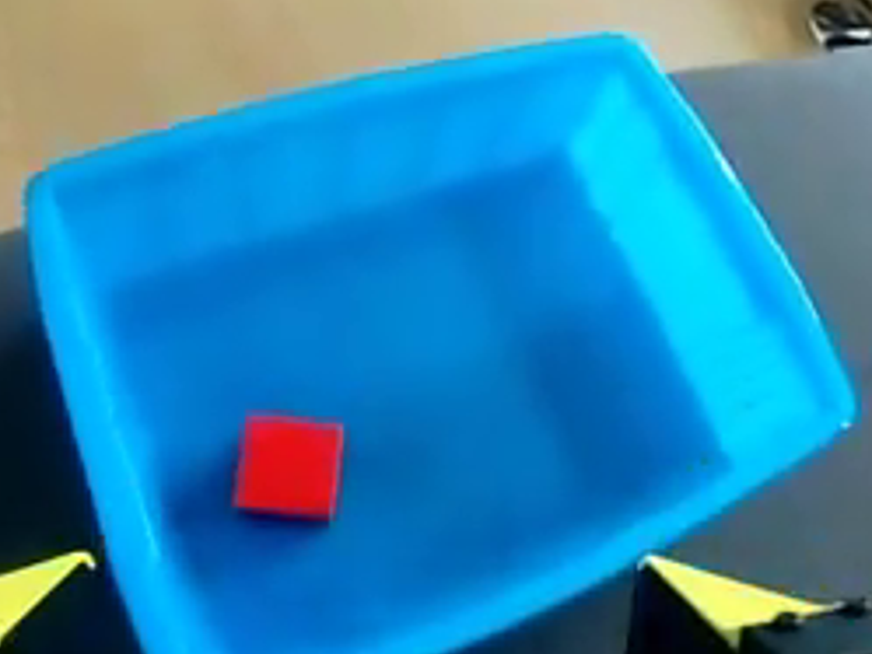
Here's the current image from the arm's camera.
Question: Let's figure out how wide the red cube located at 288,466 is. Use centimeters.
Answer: Approximately 3.0 cm.

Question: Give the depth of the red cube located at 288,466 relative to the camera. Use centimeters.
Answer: Approximately 21.5 cm.

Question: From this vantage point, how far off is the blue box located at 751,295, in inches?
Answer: Approximately 9.2 in.

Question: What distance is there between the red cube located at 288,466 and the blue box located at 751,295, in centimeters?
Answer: Approximately 16.7 cm.

